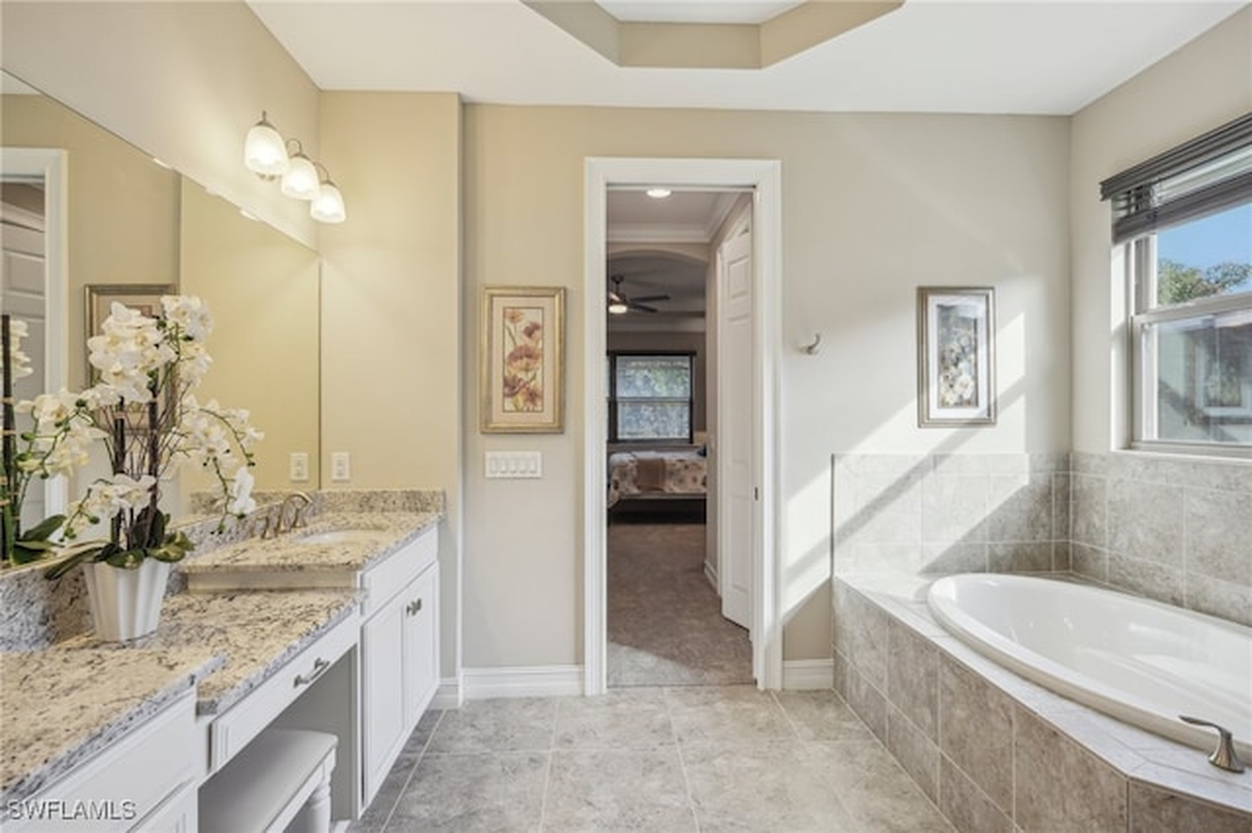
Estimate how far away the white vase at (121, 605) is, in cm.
117.8
